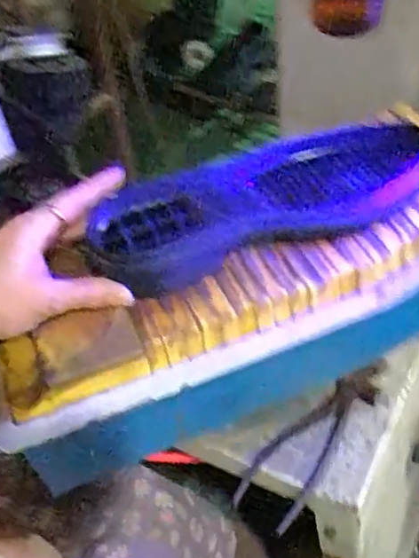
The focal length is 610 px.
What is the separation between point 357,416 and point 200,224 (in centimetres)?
22.7

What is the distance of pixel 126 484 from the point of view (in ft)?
2.133

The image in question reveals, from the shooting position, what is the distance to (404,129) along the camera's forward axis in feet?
1.575

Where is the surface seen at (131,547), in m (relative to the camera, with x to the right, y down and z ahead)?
(-0.077, 0.272, 0.594)

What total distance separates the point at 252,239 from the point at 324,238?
0.180ft

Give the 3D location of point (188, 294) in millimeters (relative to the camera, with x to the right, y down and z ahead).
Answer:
(-14, 13, 441)

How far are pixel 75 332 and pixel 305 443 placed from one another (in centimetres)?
23.6

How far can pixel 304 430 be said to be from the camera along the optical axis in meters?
0.544

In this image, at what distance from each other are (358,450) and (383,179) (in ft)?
0.759

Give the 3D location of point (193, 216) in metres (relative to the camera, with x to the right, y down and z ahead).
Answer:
(-0.010, -0.043, 0.462)

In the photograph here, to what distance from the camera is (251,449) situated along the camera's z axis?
539 millimetres

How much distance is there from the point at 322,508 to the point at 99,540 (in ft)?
0.777

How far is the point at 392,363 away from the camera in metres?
0.555

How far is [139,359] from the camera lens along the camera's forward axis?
0.417 meters

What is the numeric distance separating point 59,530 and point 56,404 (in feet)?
0.879

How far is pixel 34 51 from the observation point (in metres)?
0.851

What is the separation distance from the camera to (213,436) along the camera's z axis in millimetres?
543

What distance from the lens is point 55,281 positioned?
0.426m
